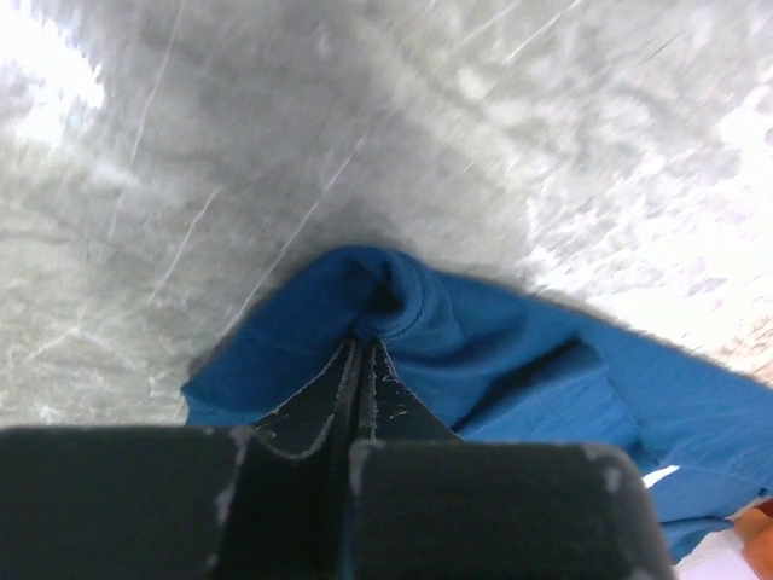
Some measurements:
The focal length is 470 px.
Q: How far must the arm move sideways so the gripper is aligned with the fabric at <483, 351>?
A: 4.1 cm right
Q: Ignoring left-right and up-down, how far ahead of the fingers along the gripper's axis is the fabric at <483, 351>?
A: about 1.0 cm
